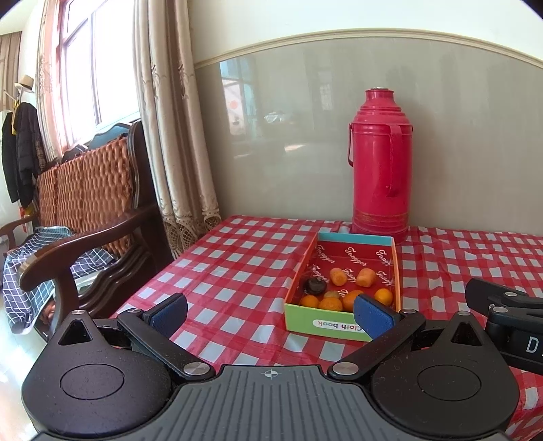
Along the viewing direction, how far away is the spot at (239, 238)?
about 684 mm
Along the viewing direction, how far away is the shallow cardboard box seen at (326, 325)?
about 337 mm
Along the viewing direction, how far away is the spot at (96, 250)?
about 931 mm
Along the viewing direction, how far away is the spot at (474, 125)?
about 466 mm
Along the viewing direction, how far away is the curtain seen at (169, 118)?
about 679 mm
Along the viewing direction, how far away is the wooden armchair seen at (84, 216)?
about 1020 mm
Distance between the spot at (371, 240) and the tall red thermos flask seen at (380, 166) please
about 159 mm
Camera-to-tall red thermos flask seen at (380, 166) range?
about 489 mm
